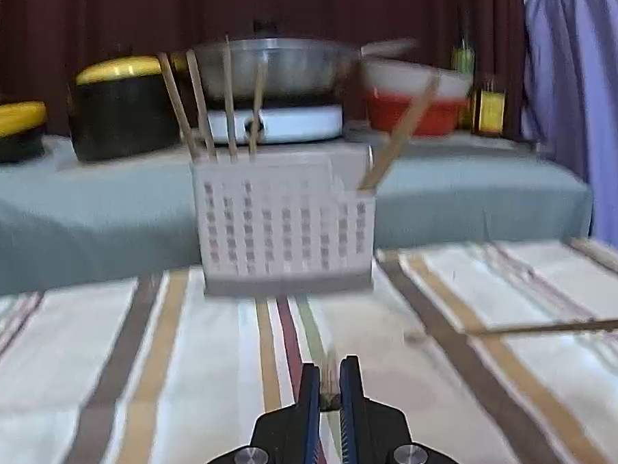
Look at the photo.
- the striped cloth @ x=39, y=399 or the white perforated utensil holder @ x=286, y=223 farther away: white perforated utensil holder
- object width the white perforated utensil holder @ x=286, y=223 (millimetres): 180
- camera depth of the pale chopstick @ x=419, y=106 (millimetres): 347
